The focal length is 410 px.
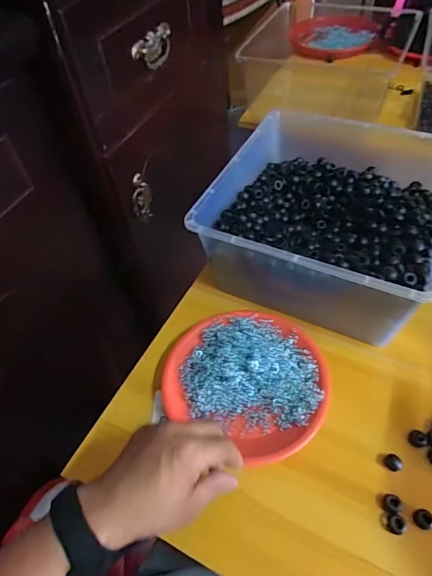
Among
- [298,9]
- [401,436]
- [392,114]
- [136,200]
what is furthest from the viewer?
[298,9]

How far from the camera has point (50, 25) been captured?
43.0cm

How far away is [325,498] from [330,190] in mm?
422

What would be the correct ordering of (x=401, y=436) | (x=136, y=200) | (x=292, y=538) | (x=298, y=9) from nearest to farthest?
(x=292, y=538) → (x=401, y=436) → (x=136, y=200) → (x=298, y=9)

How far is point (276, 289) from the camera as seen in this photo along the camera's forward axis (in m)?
0.585

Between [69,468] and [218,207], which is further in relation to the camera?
[218,207]

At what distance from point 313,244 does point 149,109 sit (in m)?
0.307

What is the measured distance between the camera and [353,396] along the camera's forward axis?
0.498 meters

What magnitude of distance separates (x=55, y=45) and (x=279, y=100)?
2.236 ft

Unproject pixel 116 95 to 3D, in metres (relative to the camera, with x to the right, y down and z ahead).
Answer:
(-0.129, -0.249, 0.531)

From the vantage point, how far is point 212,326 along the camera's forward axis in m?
0.544

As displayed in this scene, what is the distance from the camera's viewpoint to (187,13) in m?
0.597

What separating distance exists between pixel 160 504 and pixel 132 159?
0.464m

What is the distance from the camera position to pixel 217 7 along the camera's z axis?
2.165ft

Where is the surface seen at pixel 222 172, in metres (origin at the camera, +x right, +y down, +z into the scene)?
(0.008, -0.156, 0.554)

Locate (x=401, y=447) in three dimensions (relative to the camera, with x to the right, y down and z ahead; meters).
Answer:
(0.206, 0.177, 0.455)

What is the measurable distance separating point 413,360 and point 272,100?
0.745m

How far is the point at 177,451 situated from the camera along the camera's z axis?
1.129ft

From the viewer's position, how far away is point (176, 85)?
2.070 ft

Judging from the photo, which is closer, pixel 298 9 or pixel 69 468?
pixel 69 468

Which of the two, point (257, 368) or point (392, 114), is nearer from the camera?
point (257, 368)

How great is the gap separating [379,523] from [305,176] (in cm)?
46.7

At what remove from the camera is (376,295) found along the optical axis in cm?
51.2
